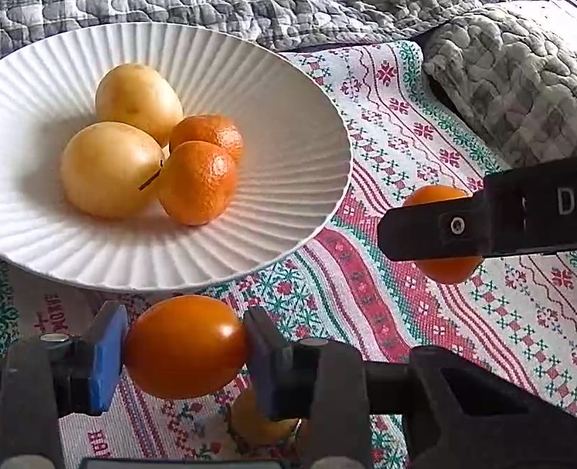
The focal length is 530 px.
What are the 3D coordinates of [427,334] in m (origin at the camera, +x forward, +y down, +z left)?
(0.244, 0.047, -0.067)

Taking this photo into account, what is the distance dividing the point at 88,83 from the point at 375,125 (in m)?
0.185

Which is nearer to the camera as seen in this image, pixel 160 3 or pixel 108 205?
pixel 108 205

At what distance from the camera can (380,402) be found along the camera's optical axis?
100 millimetres

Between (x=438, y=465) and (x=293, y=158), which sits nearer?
(x=438, y=465)

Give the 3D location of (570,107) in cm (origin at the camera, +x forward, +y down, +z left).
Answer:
(33.1, -8.4, -20.6)

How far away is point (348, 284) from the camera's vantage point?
0.247 meters

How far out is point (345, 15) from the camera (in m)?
0.381

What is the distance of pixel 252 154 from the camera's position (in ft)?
0.924

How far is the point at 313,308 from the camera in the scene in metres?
0.238

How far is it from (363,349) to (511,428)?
0.161m

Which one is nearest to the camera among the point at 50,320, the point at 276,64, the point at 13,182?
the point at 50,320

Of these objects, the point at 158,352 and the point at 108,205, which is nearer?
the point at 158,352

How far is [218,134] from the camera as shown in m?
0.253

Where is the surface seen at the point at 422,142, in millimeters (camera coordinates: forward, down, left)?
(345, -60, -92)

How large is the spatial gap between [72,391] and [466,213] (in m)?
0.104

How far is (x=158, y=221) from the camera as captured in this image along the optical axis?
0.245 m

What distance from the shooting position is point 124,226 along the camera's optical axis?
0.237 m

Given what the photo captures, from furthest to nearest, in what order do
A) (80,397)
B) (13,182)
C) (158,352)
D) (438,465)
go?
1. (13,182)
2. (158,352)
3. (80,397)
4. (438,465)

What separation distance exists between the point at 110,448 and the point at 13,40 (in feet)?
0.861

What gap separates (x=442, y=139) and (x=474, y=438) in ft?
1.009

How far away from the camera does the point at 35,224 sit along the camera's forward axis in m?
0.211
